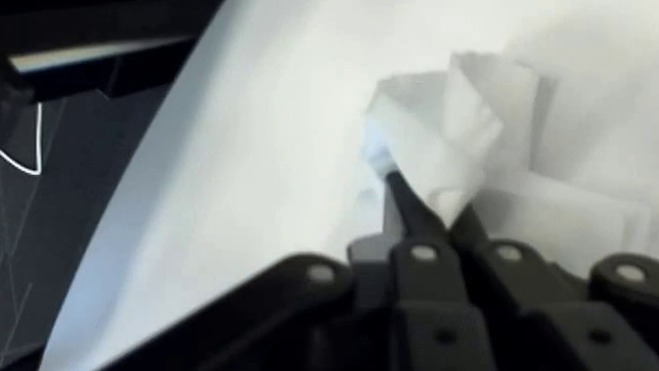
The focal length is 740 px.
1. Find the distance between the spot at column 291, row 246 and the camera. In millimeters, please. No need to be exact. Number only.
228
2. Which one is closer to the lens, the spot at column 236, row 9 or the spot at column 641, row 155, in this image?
spot at column 641, row 155
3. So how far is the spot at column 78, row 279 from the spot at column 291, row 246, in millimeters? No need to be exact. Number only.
108
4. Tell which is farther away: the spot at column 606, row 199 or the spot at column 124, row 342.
spot at column 124, row 342
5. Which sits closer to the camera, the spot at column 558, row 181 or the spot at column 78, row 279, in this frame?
spot at column 558, row 181
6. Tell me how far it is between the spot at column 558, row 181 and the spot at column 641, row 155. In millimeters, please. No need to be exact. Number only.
18
